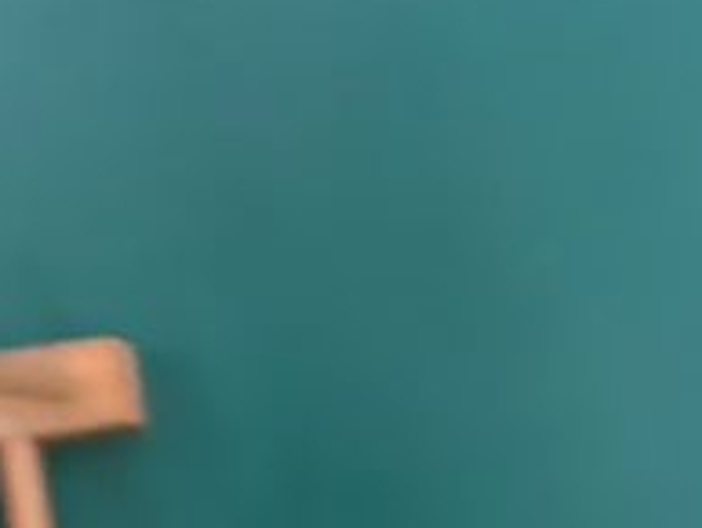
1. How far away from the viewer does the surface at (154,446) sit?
~18.0 inches
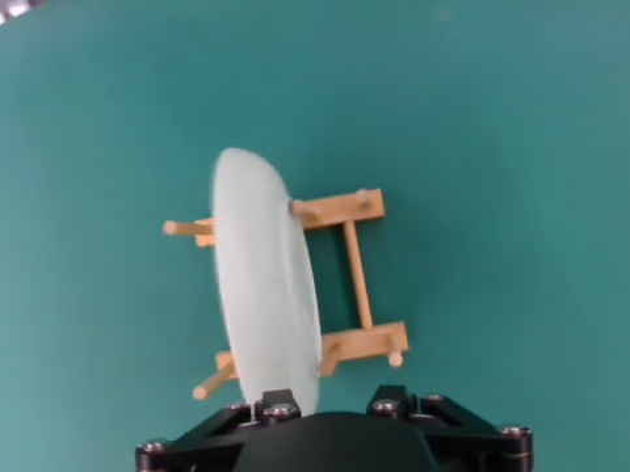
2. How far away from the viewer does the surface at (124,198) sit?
~20.6 inches
